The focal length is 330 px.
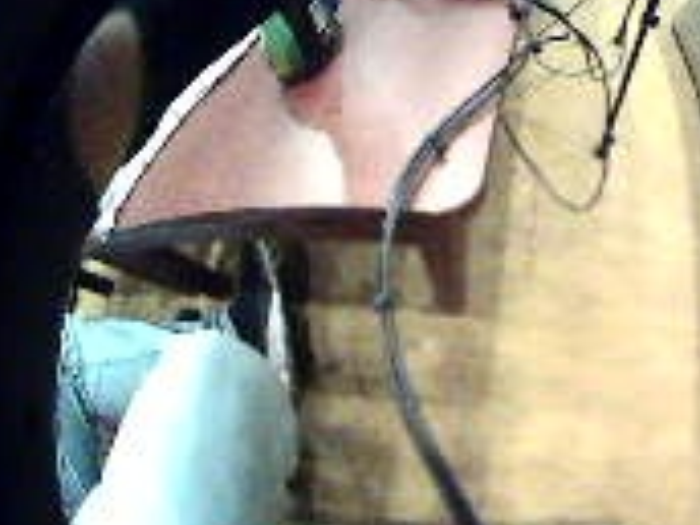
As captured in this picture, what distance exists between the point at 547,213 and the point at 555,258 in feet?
0.420

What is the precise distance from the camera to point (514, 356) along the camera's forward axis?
0.626m

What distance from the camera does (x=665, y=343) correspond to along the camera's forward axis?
48.6cm

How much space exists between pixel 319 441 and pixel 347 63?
0.729 m

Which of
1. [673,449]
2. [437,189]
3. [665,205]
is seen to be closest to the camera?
[437,189]

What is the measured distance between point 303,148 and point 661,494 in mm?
895

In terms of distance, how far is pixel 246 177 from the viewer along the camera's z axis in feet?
0.928

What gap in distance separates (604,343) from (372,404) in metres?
0.545

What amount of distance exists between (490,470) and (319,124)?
67.7cm

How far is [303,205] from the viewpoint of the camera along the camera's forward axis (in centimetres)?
25.7

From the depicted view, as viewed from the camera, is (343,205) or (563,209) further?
(563,209)

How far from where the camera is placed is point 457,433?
61.2 cm

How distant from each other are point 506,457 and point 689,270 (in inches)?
26.57

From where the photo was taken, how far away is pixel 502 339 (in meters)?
0.650

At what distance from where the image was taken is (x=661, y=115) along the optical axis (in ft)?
2.368

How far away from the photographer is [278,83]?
1.064 ft

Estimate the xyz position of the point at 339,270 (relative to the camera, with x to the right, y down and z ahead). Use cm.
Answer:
(-2.6, 2.0, 87.3)

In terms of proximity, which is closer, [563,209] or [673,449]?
[673,449]

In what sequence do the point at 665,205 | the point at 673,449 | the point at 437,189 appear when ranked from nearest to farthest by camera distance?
1. the point at 437,189
2. the point at 673,449
3. the point at 665,205

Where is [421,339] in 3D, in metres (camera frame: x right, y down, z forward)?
(0.155, 0.171, 0.722)

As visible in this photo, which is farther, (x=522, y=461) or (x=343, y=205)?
(x=522, y=461)

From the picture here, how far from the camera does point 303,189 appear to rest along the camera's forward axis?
0.262 metres

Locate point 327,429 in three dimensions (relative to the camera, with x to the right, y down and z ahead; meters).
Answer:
(-0.078, 0.369, 0.728)
